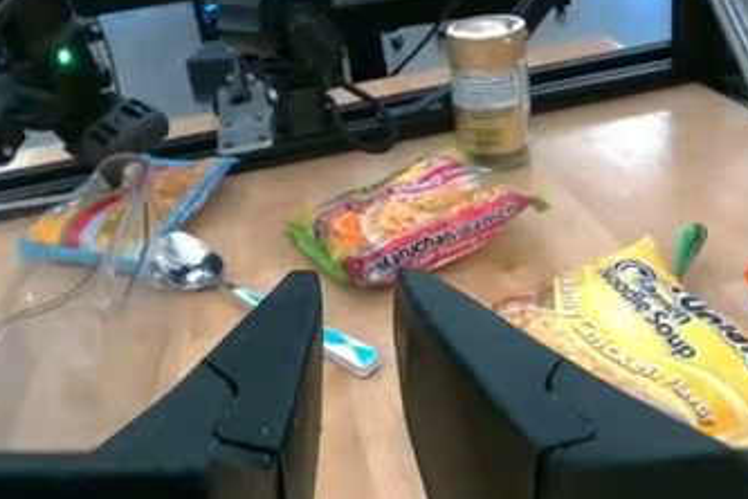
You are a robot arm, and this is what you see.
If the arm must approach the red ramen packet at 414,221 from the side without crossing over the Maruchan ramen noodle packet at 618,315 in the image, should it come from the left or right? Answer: left
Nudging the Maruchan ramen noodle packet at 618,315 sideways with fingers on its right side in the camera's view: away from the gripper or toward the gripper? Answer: toward the gripper
